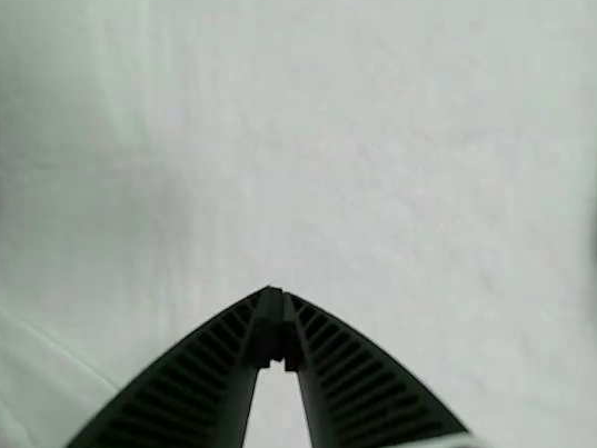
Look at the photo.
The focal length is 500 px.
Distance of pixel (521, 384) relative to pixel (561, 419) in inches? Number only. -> 0.8
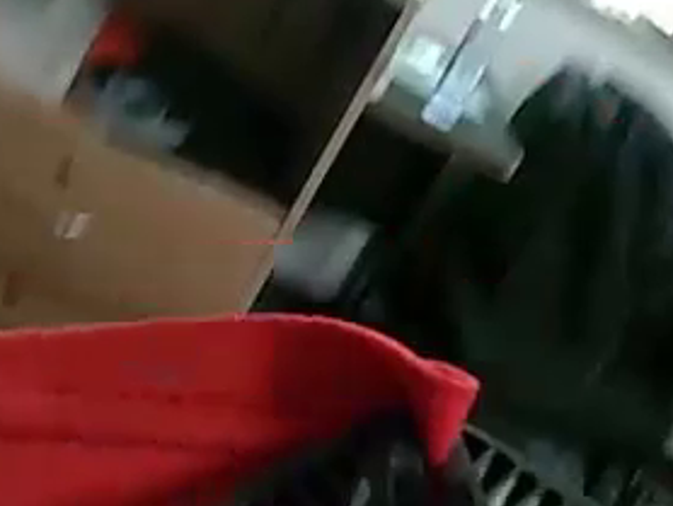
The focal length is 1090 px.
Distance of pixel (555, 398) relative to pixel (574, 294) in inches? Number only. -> 10.8
